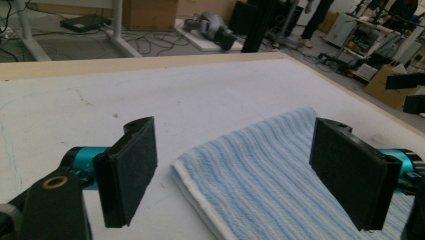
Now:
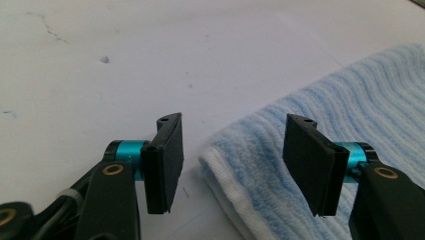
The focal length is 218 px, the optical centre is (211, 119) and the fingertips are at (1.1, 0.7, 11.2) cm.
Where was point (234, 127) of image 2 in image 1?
[190, 150]
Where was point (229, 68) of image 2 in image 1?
[191, 121]
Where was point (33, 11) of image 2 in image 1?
[72, 87]
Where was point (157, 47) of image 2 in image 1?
[147, 108]
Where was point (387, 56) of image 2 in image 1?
[289, 114]
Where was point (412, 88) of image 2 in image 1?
[307, 133]
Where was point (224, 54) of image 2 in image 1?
[188, 112]
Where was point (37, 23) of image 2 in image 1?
[74, 94]
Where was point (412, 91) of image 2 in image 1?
[307, 135]
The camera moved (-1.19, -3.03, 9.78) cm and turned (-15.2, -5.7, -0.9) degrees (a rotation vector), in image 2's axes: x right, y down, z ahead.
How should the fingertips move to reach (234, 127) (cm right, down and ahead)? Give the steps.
Match in image 1: (190, 150)
Lens distortion: small
Corrected for the turn = (190, 150) rotated by (15.2, 5.7, 0.9) degrees = (212, 92)
Parallax in y = 92 − 127 = -35 px
Pixels from centre = 92 − 119 = -27 px
Depth = (focal length × move down − pixels from centre × move ahead) / parallax = (218 × (-3.03) − (-27) × 9.78) / (-35) = (-660.54 − (-264.06)) / (-35) = -396.48 / (-35) = 11.3 cm
Right of the camera = (x − centre x) × depth / focal length = (234 − 211) × 11.3 / 218 = 1.2 cm
Down from the camera = (y − centre y) × depth / focal length = (127 − 119) × 11.3 / 218 = 0.4 cm
Offset = (right, down, depth) − fingertips = (1.2, 0.4, 11.3) − (1.1, 0.7, 11.2) = (0.1, -0.3, 0.1) cm
Between the fingers? yes
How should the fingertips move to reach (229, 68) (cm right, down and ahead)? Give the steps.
Match in image 1: (191, 121)
Lens distortion: small
Corrected for the turn = (191, 121) rotated by (15.2, 5.7, 0.9) degrees = (213, 62)
Parallax in x = 213 − 229 = -16 px
Pixels from centre = 213 − 211 = 2 px
Depth = (focal length × move right − pixels from centre × move ahead) / parallax = (218 × (-1.19) − 2 × 9.78) / (-16) = (-259.42 − 19.56) / (-16) = -278.98 / (-16) = 17.4 cm
Right of the camera = (x − centre x) × depth / focal length = (229 − 211) × 17.4 / 218 = 1.4 cm
Down from the camera = (y − centre y) × depth / focal length = (68 − 119) × 17.4 / 218 = -4.1 cm
Offset = (right, down, depth) − fingertips = (1.4, -4.1, 17.4) − (1.1, 0.7, 11.2) = (0.3, -4.8, 6.2) cm
Between the fingers? no
